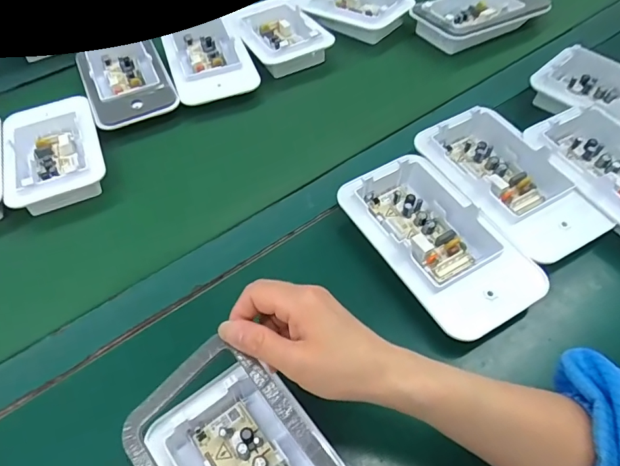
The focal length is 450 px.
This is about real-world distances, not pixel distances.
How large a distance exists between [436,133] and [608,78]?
0.777 ft

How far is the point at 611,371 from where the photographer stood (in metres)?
0.285

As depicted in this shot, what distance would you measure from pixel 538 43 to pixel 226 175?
1.569ft

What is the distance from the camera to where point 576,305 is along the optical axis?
391 millimetres

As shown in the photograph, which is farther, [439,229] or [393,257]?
[439,229]

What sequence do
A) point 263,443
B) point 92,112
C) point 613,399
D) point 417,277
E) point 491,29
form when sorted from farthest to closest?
point 491,29 > point 92,112 > point 417,277 > point 263,443 > point 613,399

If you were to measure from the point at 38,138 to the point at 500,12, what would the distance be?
2.005ft

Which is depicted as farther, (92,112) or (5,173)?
(92,112)

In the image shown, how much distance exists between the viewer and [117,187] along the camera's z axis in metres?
0.486

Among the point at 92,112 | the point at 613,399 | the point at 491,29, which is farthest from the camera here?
the point at 491,29

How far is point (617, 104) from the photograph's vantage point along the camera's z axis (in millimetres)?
487

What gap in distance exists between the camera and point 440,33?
0.603 m

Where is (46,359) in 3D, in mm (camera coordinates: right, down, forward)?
(-218, 105, 352)

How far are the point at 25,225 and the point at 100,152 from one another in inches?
4.36

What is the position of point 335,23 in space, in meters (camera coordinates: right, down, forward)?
(0.035, -0.304, 0.656)

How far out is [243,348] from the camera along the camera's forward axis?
0.275m

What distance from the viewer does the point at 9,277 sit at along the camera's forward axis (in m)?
0.436

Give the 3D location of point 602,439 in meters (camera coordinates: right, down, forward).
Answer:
(0.155, 0.110, 0.252)

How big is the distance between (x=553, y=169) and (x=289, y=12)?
42.6 cm

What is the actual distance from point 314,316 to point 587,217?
0.971ft

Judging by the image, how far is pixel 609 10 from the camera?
667 mm

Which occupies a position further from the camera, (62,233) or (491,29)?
(491,29)

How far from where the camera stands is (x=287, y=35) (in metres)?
0.648
